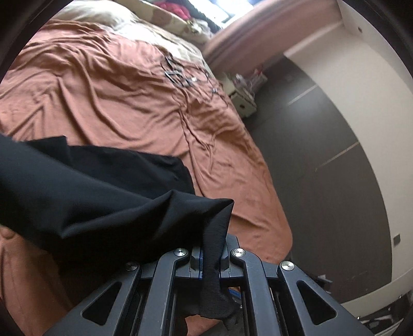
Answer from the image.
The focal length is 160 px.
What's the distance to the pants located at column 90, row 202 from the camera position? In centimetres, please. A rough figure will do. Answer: approximately 8 cm
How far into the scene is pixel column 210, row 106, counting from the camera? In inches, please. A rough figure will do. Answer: approximately 20 in
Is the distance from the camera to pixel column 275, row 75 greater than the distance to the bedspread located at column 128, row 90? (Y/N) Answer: Y
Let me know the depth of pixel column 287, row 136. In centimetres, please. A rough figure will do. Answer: approximately 133 cm
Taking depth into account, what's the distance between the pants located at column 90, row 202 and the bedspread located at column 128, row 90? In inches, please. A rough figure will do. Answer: approximately 14 in
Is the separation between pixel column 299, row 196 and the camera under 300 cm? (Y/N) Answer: Y
